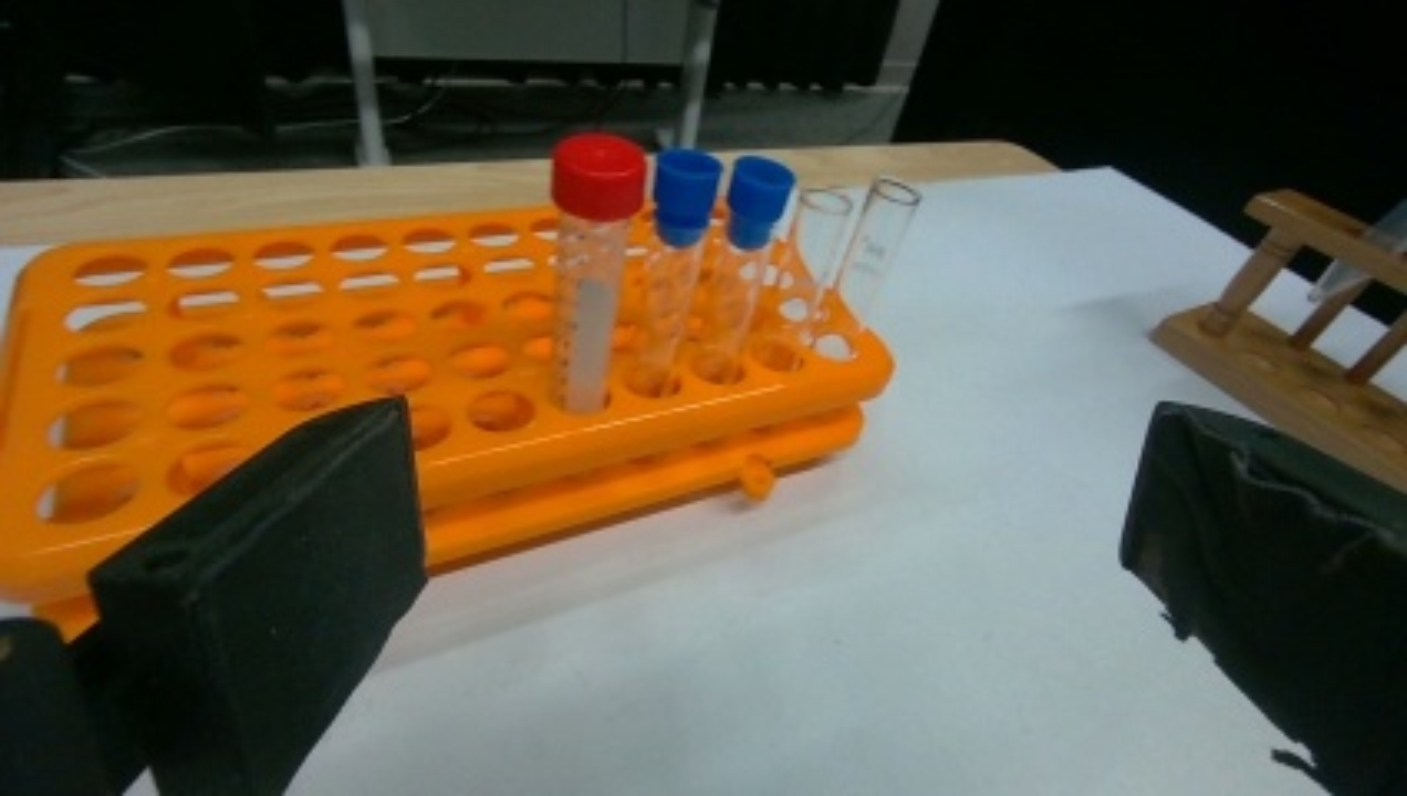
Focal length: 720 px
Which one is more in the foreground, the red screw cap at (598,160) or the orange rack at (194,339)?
red screw cap
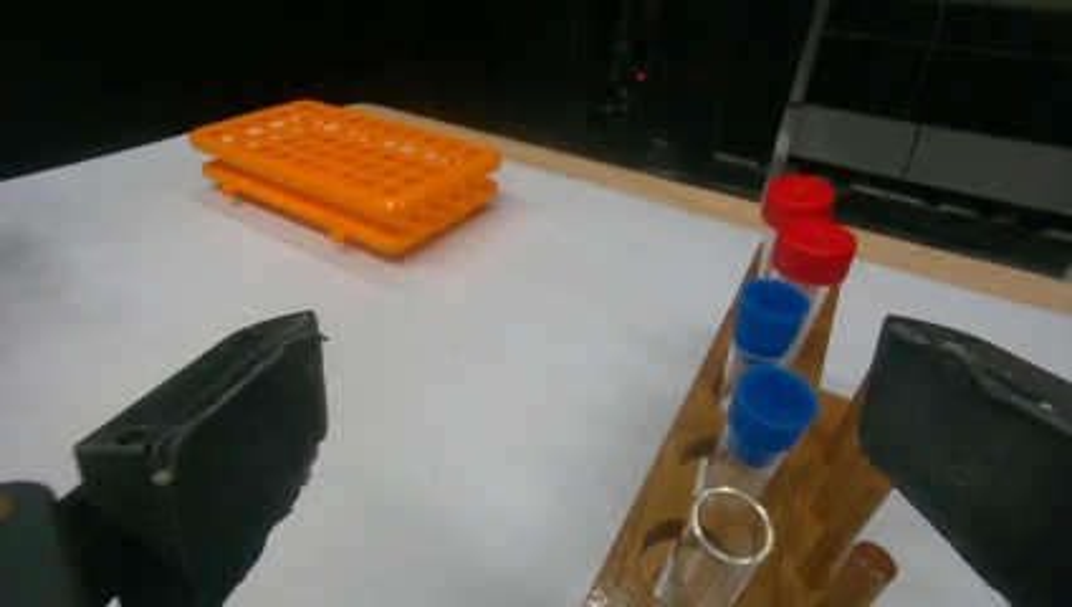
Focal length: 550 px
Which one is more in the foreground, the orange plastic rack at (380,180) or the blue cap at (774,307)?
blue cap
